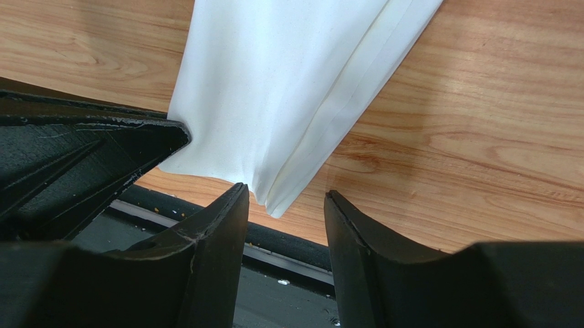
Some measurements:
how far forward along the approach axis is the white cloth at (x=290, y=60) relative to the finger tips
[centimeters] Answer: 3.2
